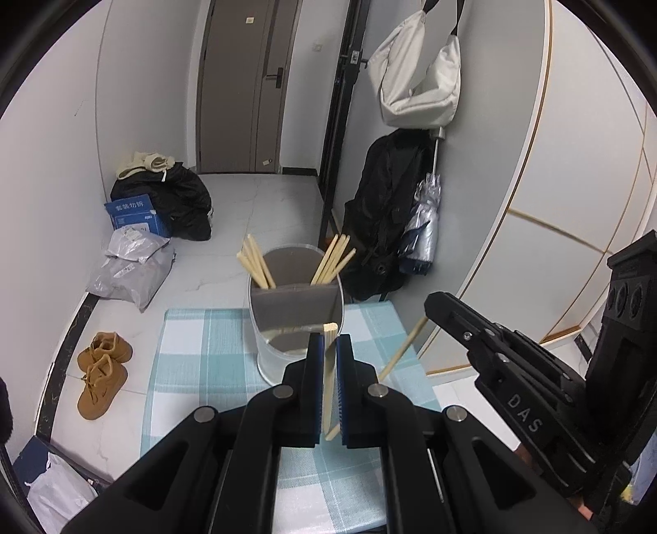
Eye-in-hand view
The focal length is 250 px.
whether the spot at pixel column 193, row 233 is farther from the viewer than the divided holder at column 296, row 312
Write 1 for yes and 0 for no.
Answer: 1
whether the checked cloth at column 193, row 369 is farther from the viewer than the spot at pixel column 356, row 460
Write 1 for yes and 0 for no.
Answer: 1
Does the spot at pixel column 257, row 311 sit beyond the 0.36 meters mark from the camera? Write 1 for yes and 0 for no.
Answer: 0
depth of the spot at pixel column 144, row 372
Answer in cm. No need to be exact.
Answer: 68 centimeters.
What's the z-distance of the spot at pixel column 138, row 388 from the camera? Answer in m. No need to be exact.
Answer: 0.63 meters.
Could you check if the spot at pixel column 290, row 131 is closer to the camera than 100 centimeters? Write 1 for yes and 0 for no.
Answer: 0
